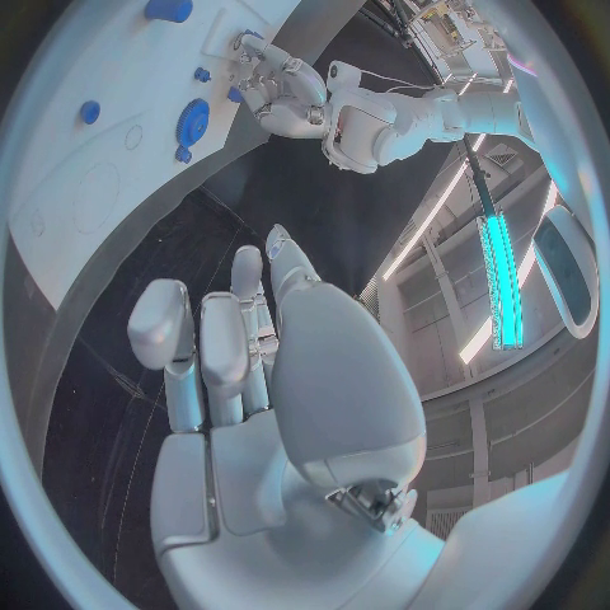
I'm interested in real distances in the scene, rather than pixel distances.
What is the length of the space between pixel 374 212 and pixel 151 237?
1.329m

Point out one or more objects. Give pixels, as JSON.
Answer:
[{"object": "gear", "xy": [193, 121]}]

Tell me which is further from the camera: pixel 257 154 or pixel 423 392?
pixel 423 392

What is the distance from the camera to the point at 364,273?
1386mm

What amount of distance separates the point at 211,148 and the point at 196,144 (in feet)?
0.218

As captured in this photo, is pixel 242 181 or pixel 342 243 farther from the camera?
pixel 342 243

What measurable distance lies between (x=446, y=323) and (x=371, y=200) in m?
2.180

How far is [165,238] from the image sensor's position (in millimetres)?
573

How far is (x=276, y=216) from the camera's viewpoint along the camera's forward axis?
100.5cm

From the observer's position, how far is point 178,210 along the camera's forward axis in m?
0.616

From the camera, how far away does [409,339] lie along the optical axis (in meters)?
2.462

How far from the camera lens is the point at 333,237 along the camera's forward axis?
1173 mm

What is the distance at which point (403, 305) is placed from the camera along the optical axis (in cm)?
265.8

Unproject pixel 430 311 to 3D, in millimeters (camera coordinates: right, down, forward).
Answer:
(2124, 103, 2318)

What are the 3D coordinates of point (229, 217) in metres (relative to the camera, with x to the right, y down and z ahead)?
(-0.362, -0.357, 0.803)

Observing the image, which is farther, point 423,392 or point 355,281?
point 423,392

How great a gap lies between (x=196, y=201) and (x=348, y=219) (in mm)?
954

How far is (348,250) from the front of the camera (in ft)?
4.109
